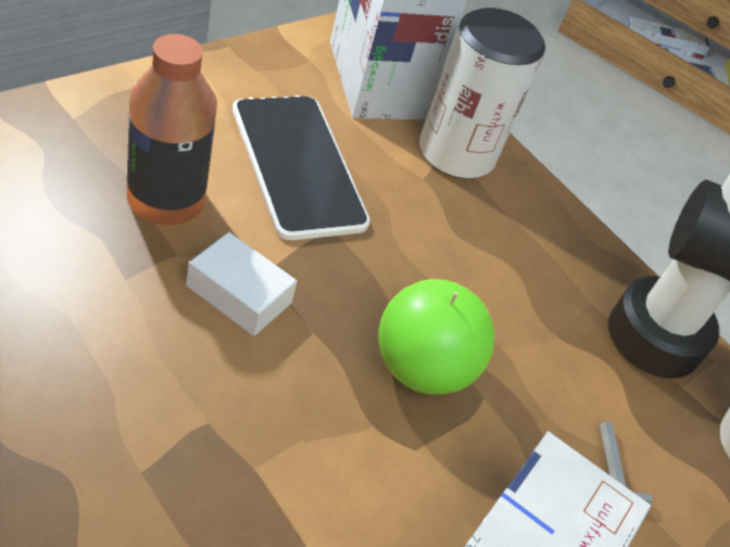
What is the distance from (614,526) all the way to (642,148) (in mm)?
1581

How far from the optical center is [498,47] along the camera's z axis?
661 millimetres

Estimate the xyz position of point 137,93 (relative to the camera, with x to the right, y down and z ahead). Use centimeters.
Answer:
(-14.4, -11.3, 58.4)

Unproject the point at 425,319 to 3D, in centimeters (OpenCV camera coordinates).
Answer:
(3.6, 2.8, 55.9)

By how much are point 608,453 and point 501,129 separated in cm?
25.8

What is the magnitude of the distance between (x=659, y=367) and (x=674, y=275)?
2.71 inches

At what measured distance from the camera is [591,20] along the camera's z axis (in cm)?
209.2

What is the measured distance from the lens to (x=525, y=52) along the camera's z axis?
2.178 feet

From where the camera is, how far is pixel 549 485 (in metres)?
0.495

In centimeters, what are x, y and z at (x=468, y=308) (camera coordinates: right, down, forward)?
(6.4, 2.2, 56.9)

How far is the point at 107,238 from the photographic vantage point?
2.063ft

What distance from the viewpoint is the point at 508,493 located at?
1.597 feet

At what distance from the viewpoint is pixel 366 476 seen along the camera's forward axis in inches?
21.81

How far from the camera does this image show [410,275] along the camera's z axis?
2.189 ft

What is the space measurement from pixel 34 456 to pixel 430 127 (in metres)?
0.386

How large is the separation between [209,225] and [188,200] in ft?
0.090

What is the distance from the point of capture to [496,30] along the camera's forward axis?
674 mm
